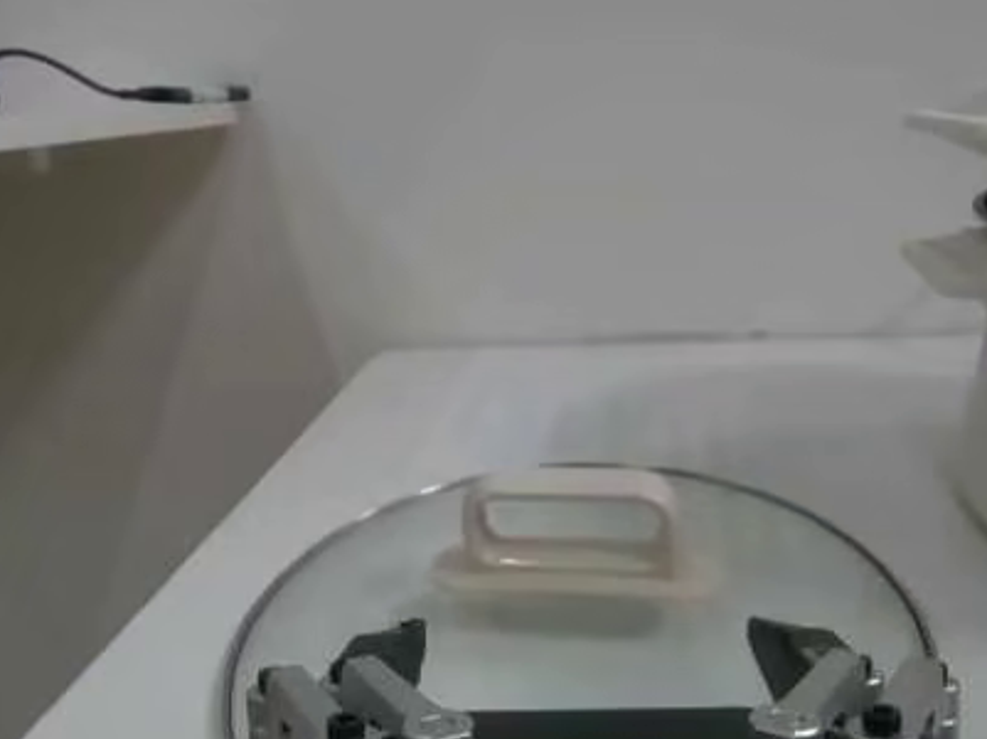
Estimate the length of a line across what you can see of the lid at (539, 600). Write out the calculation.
Actual size ≈ 28.5 cm
Edge pixels: (233, 639), (873, 558)
Apparent size = √((873 - 233)² + (639 - 558)²) = 645 px
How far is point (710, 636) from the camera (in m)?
0.328
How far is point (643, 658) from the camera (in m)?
0.319
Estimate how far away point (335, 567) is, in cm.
39.1
